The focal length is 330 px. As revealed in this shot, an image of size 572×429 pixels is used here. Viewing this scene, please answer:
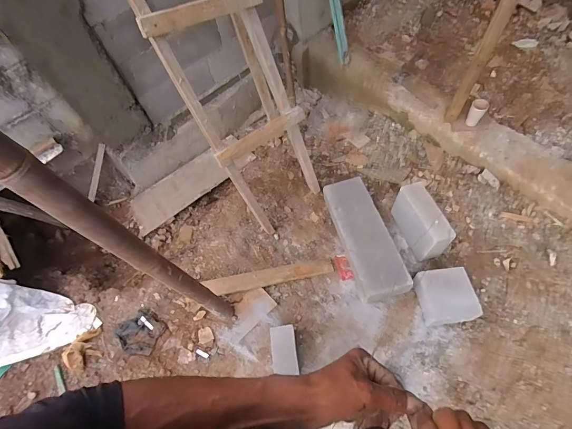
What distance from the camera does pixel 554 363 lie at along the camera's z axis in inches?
50.15

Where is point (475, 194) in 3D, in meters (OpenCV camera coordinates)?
(1.006, -0.107, 1.724)

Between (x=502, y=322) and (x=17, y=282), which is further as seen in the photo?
(x=17, y=282)

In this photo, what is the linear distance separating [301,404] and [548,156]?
1.902 meters

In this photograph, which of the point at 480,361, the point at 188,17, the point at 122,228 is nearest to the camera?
the point at 122,228

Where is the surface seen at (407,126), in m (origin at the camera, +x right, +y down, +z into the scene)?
(0.754, -0.543, 2.015)

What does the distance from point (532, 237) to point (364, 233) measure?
0.837 m

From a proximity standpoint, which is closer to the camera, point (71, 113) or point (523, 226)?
point (523, 226)

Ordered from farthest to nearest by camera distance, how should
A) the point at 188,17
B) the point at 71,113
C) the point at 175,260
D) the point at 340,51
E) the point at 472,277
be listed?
the point at 340,51 → the point at 71,113 → the point at 175,260 → the point at 472,277 → the point at 188,17

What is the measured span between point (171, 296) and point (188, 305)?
13.0 centimetres

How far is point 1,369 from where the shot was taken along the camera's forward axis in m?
1.430

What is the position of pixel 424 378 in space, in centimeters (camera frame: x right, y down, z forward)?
(54.4, 64.5, 127.7)

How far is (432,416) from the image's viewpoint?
1.096 ft

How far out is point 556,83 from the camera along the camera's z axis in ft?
6.519

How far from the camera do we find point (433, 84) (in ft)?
6.664

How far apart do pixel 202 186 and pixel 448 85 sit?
1654 millimetres

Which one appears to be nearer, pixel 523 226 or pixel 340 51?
pixel 523 226

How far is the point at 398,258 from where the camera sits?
138.1 cm

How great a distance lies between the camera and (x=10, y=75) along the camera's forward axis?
4.995 ft

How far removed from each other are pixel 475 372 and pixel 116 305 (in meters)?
1.588

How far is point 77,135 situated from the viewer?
1.941 metres

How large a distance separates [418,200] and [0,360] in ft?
6.617

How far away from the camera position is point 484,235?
5.246ft
